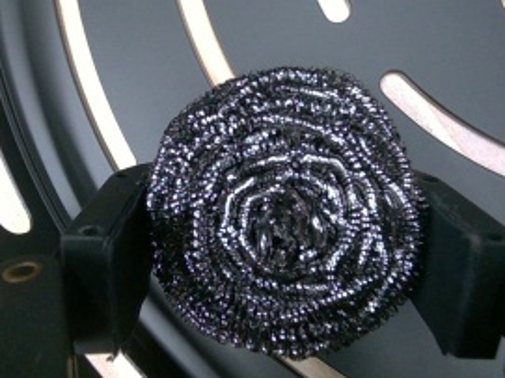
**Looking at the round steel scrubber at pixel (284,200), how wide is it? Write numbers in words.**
five centimetres

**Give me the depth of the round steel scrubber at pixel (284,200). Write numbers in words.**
seven centimetres

